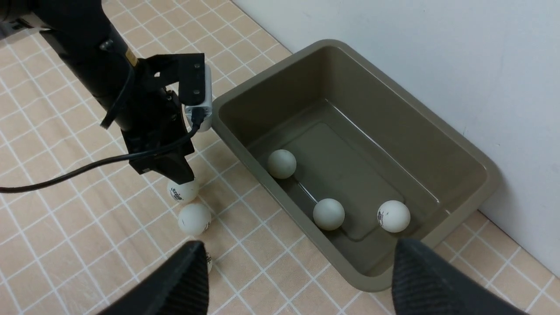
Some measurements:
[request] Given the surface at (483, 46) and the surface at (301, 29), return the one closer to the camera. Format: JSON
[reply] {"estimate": "surface at (483, 46)"}
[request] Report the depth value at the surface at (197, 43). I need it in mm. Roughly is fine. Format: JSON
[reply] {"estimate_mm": 683}
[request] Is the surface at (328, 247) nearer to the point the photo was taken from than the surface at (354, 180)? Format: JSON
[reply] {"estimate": true}
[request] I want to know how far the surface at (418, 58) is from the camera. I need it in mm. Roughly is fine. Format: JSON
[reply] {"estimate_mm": 475}
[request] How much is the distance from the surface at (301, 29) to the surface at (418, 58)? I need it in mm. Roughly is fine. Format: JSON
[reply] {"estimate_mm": 226}
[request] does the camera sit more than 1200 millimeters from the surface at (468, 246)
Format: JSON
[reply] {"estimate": false}
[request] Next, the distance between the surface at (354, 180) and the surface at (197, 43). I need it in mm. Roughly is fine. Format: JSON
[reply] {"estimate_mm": 363}
